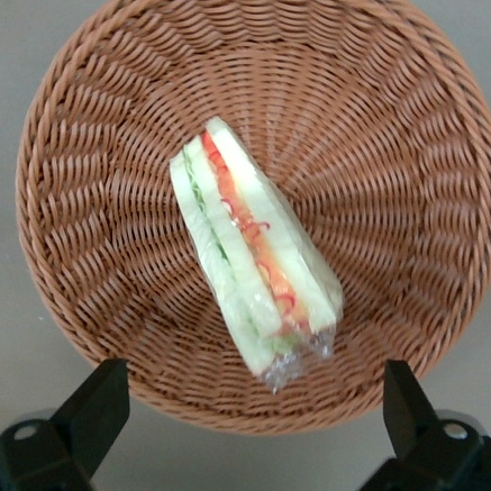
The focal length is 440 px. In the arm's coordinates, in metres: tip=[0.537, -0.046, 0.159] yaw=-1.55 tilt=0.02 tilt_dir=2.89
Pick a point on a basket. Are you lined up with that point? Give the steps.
Basket: at (354, 103)
Where the gripper would land: (264, 329)
Offset right in the image ≈ 0.054 m
Offset up in the image ≈ 0.108 m
Image right, in the arm's axes = (cos(yaw), sin(yaw)) = (cos(-1.55), sin(-1.55)) = (0.021, -1.000)
Image up, in the arm's axes = (-sin(yaw), cos(yaw)) = (1.000, 0.021)
Move = offset right * image right + offset up * image up = 0.054 * (0.021, -1.000) + 0.108 * (1.000, 0.021) = (0.109, -0.052) m
Target = tip + move = (0.537, -0.046) + (0.109, -0.052) = (0.646, -0.098) m
Length of the move = sqrt(0.109^2 + (-0.052)^2) = 0.121 m
Lined up (within 0.02 m)? 0.121 >= 0.02, so no
